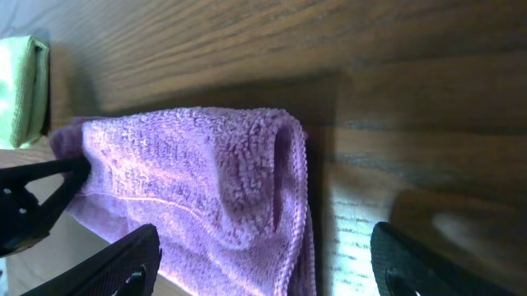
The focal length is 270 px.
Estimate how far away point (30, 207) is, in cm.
23.7
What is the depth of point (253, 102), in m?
0.14
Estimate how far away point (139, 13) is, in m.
0.20
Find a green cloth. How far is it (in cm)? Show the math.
Position in the image: (25, 53)
Opposite edges: (24, 37), (24, 147)
Size in pixels = 147 - 37 = 110 px
Real size ~ 14.1 cm
Distance from the camera = focal length * real size / size in pixels = 270 * 14.1 / 110 = 34.6 cm
